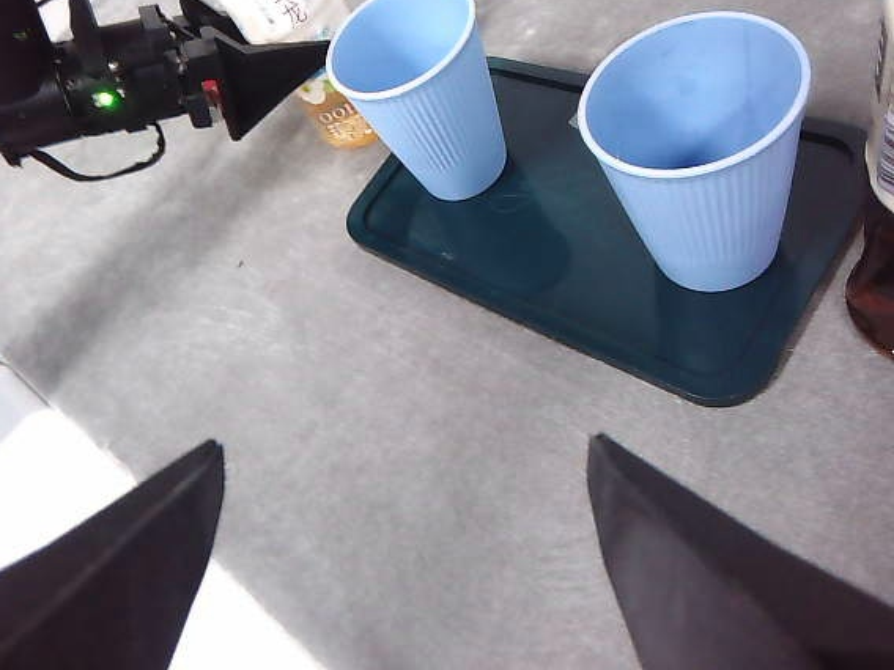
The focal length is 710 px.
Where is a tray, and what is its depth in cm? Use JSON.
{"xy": [542, 249], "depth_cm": 39.8}
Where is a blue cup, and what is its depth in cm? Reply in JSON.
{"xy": [406, 57], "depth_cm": 41.1}
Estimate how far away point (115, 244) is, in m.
0.575
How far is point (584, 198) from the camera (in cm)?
40.3
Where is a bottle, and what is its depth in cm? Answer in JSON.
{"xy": [871, 280], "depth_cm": 27.3}
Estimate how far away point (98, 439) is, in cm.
47.4
